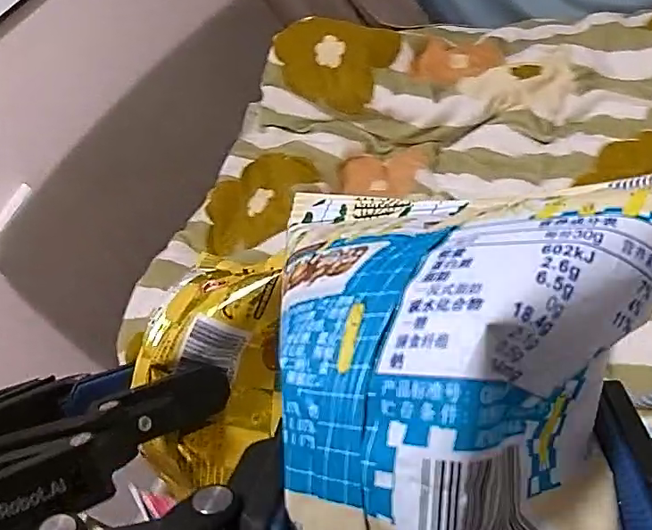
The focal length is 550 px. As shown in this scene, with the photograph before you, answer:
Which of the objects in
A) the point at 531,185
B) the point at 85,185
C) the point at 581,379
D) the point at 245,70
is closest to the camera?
the point at 581,379

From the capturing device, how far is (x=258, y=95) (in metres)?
1.489

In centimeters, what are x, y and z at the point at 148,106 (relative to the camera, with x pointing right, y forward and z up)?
(-46.8, 130.7, 38.9)

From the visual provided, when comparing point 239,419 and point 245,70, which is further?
point 245,70

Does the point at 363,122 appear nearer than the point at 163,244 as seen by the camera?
Yes

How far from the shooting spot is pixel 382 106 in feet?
3.594

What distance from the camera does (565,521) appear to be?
7.7cm

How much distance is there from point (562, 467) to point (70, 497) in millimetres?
136

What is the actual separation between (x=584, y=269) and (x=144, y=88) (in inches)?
55.56

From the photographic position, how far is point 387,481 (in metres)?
0.074

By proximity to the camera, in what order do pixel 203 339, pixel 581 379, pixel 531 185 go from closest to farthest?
pixel 581 379, pixel 203 339, pixel 531 185

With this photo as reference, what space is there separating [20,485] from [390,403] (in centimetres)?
12.2

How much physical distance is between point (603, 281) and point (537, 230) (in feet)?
0.042

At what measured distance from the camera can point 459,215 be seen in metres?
0.092

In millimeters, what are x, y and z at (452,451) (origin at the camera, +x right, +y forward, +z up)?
(16, 68, -25)

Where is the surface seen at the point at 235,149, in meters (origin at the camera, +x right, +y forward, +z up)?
(-0.230, 1.314, 0.277)

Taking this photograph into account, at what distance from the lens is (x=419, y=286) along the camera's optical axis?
8.0cm

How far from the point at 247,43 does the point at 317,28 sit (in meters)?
0.396

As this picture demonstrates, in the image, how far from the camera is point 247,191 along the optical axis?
3.924 ft

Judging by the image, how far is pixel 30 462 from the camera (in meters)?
0.135

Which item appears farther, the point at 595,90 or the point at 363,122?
the point at 363,122

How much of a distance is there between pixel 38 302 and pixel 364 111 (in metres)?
0.864

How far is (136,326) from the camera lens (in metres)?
1.030
